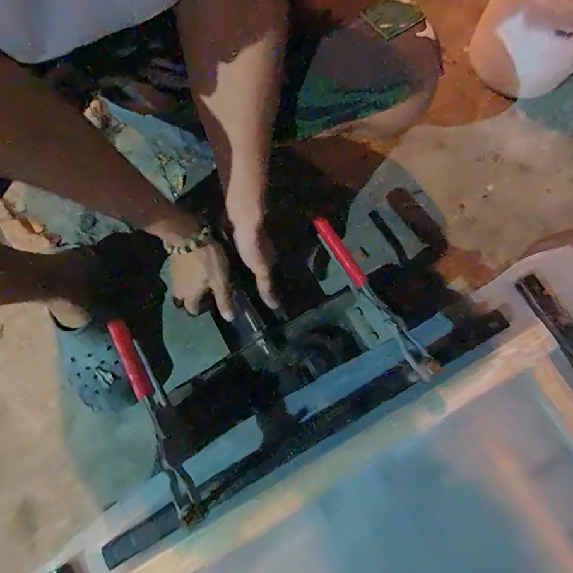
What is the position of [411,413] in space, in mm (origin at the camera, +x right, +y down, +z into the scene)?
(171, 174, 508)

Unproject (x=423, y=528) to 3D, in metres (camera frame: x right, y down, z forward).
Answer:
(0.183, 0.322, 0.492)

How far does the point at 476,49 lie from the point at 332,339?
0.63 m

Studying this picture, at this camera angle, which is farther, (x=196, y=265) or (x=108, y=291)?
(x=108, y=291)

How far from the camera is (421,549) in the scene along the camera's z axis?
1.588 feet

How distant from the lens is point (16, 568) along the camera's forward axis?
1.738 ft

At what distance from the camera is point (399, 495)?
0.51m

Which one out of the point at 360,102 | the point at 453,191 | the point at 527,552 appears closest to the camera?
the point at 360,102

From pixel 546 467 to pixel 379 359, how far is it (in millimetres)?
260

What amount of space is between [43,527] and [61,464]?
0.09 m

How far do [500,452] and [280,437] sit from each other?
0.30m

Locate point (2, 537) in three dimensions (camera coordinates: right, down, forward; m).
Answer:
(-0.419, 0.370, 0.545)

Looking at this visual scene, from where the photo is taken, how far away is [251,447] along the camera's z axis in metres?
0.49

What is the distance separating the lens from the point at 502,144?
2.229ft

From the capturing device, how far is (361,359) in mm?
519

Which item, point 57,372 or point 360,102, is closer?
point 360,102

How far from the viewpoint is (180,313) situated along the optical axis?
60.9 cm

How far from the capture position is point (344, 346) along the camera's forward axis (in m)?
0.53

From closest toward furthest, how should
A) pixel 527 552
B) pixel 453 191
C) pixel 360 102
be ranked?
pixel 360 102 → pixel 527 552 → pixel 453 191

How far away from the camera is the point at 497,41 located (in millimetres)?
644

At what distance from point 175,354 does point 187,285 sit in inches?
6.26

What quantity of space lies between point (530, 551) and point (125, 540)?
19.89 inches
